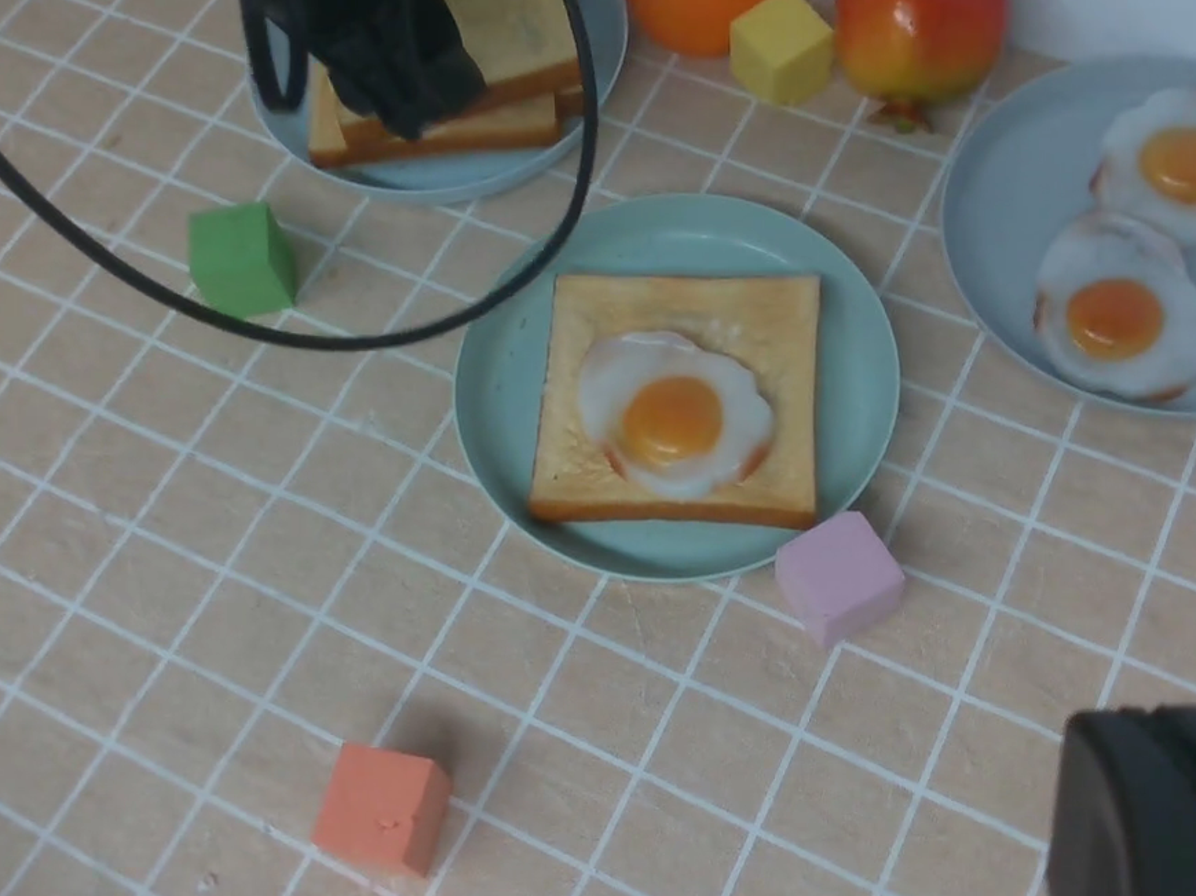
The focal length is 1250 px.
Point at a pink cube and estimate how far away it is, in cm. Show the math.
Position in the image: (837, 573)
Opposite edges: (811, 530), (869, 627)
Apparent size = sqrt((869 - 811)**2 + (627 - 530)**2) = 113 px
True size ~ 4.3 cm
Depth = focal length * true size / apparent size = 1250 * 4.3 / 113 = 47.6 cm
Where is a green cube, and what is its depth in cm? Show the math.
Position in the image: (238, 249)
Opposite edges: (190, 271), (292, 251)
Apparent size = sqrt((292 - 190)**2 + (271 - 251)**2) = 104 px
True size ~ 4.6 cm
Depth = focal length * true size / apparent size = 1250 * 4.6 / 104 = 55.3 cm
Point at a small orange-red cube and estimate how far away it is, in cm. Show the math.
Position in the image: (379, 823)
Opposite edges: (325, 794), (441, 825)
Apparent size = sqrt((441 - 325)**2 + (825 - 794)**2) = 120 px
True size ~ 4.3 cm
Depth = focal length * true size / apparent size = 1250 * 4.3 / 120 = 44.8 cm
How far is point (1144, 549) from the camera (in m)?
0.491
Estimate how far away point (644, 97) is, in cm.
61.2
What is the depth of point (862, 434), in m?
0.513
